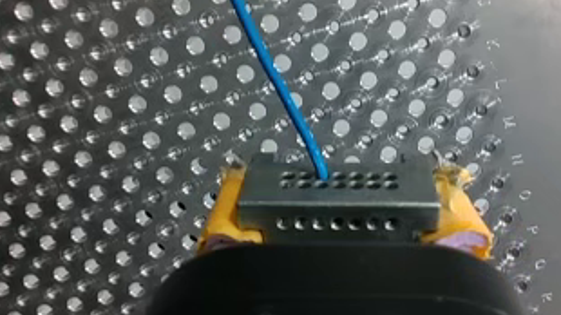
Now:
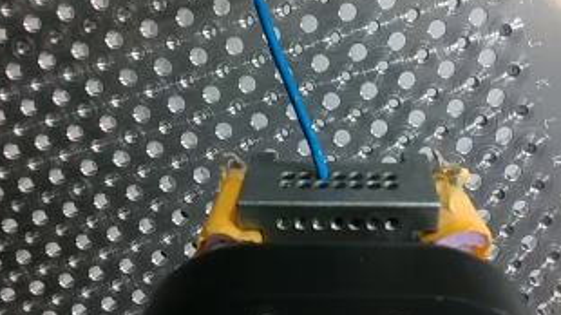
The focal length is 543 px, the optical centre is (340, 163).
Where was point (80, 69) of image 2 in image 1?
[40, 69]
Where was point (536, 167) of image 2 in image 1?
[496, 165]
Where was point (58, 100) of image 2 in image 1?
[19, 100]
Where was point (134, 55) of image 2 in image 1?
[94, 55]
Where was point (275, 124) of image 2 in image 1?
[238, 124]
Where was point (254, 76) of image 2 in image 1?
[216, 76]
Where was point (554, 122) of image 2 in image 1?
[513, 121]
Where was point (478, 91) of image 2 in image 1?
[438, 91]
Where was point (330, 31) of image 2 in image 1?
[291, 31]
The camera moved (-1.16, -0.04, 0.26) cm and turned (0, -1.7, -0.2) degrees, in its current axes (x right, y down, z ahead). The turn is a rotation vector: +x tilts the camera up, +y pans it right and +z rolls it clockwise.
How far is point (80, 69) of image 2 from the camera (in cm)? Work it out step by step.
In image 1: (40, 69)
Lens distortion: small
Without the rotation = (40, 69) rotated by (0, 1.7, 0.2) degrees = (61, 69)
Parallax in x = 61 - 80 = -19 px
Pixels from centre = 61 - 340 = -279 px
Depth = (focal length · move right - pixels from centre · move ahead) / parallax = (543 · (-1.16) - (-279) · 0.26) / (-19) = (-629.88 - (-72.54)) / (-19) = -557.34 / (-19) = 29.3 cm
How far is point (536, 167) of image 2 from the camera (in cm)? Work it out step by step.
In image 1: (496, 165)
Lens distortion: small
Without the rotation = (496, 165) rotated by (0, 1.7, 0.2) degrees = (514, 166)
Parallax in x = 514 - 536 = -22 px
Pixels from centre = 514 - 340 = 174 px
Depth = (focal length · move right - pixels from centre · move ahead) / parallax = (543 · (-1.16) - 174 · 0.26) / (-22) = (-629.88 - 45.24) / (-22) = -675.12 / (-22) = 30.7 cm
